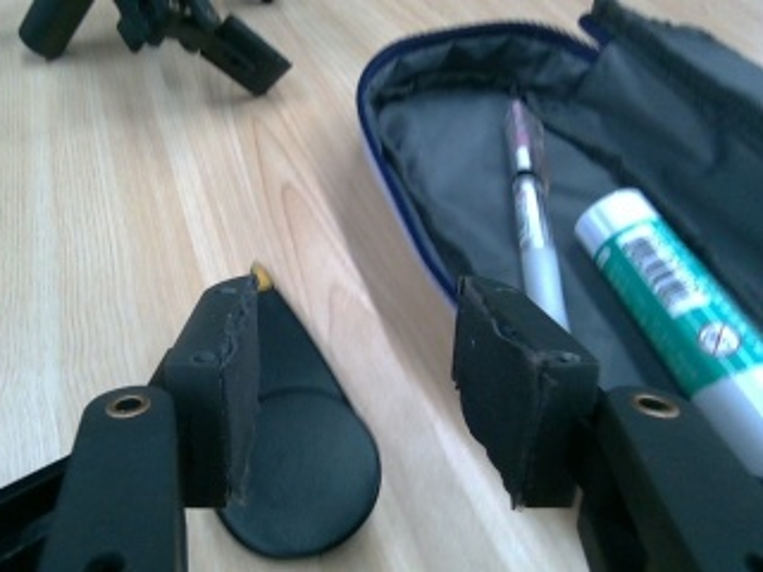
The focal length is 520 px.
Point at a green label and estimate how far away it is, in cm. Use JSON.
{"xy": [709, 342], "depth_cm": 15.0}
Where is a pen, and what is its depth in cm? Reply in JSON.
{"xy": [540, 263], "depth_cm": 17.9}
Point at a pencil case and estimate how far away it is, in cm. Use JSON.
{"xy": [668, 120], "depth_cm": 20.6}
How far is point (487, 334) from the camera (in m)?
0.086
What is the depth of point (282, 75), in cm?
25.8
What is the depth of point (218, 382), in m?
0.072
